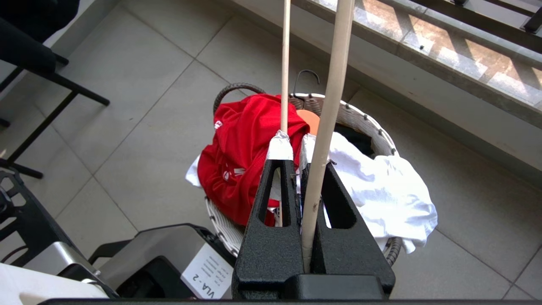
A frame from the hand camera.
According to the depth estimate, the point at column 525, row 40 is 475 millimetres from the camera.
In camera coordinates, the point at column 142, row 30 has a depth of 1178 millimetres.
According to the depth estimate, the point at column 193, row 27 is 1104 millimetres from the camera.
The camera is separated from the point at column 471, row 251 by 669 millimetres.
